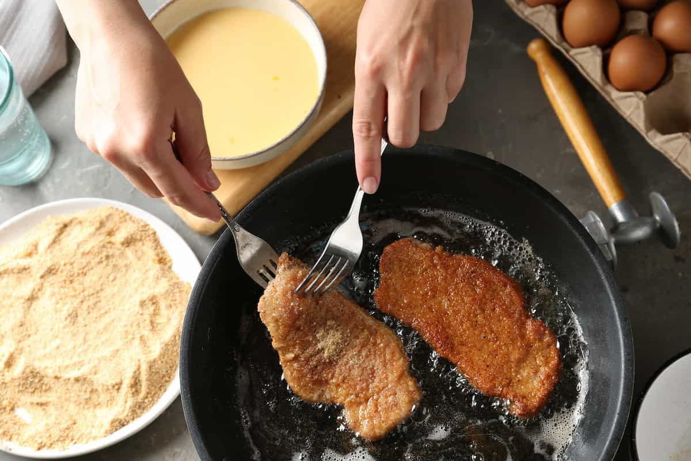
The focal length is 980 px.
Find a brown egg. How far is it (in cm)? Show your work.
Pixel: (636, 63)
Edges: (611, 82), (661, 45)
Size in the image = sqrt((661 - 611)^2 + (82 - 45)^2) = 62 px
True size: about 4.3 cm
Distance = focal length * true size / size in the image = 980 * 4.3 / 62 = 68.0 cm
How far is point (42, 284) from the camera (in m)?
0.701
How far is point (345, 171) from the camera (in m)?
0.628
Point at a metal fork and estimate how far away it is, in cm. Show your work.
Pixel: (338, 249)
Edges: (315, 295), (384, 120)
Size in the image = sqrt((384 - 315)^2 + (295 - 120)^2) = 188 px
True size: about 11.8 cm
Distance = focal length * true size / size in the image = 980 * 11.8 / 188 = 61.5 cm
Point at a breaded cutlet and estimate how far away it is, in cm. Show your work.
Pixel: (471, 321)
Edges: (384, 248), (551, 389)
Size in the image = sqrt((551 - 384)^2 + (389 - 248)^2) = 219 px
True size: about 14.1 cm
Distance = focal length * true size / size in the image = 980 * 14.1 / 219 = 63.1 cm
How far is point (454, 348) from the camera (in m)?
0.629
